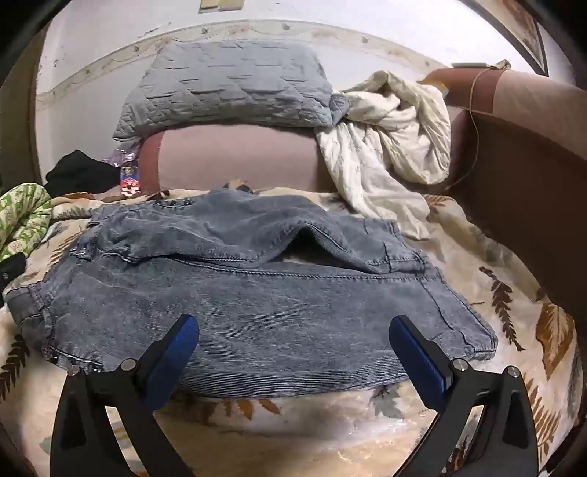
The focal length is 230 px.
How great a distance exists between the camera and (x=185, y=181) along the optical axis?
1.671 feet

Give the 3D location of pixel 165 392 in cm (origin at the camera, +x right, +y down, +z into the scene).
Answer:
(-4.9, 5.4, 6.3)

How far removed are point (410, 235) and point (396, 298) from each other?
0.583 feet

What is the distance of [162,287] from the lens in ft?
0.814

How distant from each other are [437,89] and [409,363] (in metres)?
0.729

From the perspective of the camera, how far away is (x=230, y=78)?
0.416 m

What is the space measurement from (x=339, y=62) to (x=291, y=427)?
82.2cm

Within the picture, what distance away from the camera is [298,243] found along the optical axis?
1.001 feet

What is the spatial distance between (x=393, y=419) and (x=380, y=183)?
1.421ft

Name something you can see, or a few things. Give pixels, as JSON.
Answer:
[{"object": "bed", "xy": [487, 257]}]

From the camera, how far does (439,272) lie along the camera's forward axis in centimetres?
28.7

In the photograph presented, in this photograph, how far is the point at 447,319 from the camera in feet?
0.721

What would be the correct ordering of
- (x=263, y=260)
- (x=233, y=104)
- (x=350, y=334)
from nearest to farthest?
(x=350, y=334) < (x=263, y=260) < (x=233, y=104)

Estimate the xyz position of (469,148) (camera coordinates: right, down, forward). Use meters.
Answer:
(0.531, -0.308, 0.463)

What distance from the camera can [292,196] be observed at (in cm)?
36.4

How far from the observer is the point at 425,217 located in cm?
40.0

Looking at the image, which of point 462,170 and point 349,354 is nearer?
point 349,354

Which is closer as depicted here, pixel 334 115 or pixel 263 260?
pixel 263 260
